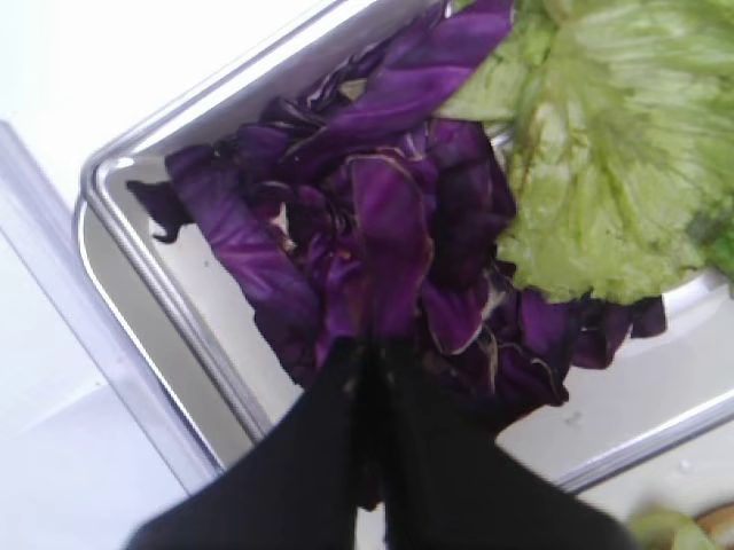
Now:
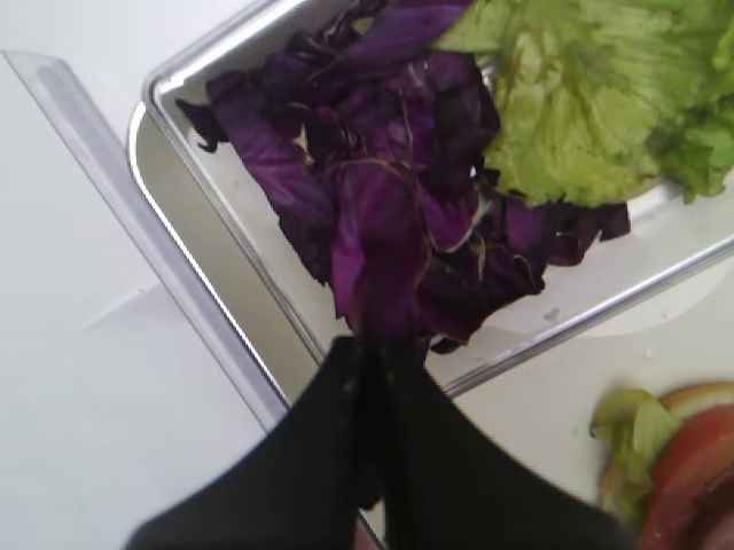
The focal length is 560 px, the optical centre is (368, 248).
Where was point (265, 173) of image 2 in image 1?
[238, 261]
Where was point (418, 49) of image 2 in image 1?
[417, 117]
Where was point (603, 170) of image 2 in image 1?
[637, 259]
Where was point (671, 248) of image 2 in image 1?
[713, 343]
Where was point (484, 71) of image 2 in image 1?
[495, 141]
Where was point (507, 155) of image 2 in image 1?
[524, 244]
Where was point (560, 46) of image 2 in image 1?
[587, 117]
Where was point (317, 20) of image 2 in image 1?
[298, 83]
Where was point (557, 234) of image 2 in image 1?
[582, 329]
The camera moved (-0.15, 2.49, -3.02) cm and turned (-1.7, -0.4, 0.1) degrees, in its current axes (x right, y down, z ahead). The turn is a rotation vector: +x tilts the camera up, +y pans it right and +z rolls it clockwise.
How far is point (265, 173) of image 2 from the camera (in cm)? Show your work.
Match in image 1: (238, 261)
Lens distortion: small
Without the rotation = (238, 261) rotated by (1.7, 0.4, -0.1) degrees = (242, 245)
Shift in y = 245 − 173 = 72 px
Pixels from centre = 245 − 248 = -3 px
Depth = (focal length × move down − pixels from centre × move ahead) / shift = (560 × 2.49 − (-3) × (-3.02)) / 72 = (1394.4 − 9.06) / 72 = 1385.34 / 72 = 19.2 cm
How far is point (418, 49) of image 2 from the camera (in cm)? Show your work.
Match in image 1: (417, 117)
Lens distortion: small
Without the rotation = (417, 117) rotated by (1.7, 0.4, -0.1) degrees = (421, 99)
Shift in y = 99 − 49 = 50 px
Pixels from centre = 99 − 248 = -149 px
Depth = (focal length × move down − pixels from centre × move ahead) / shift = (560 × 2.49 − (-149) × (-3.02)) / 50 = (1394.4 − 449.98) / 50 = 944.42 / 50 = 18.9 cm
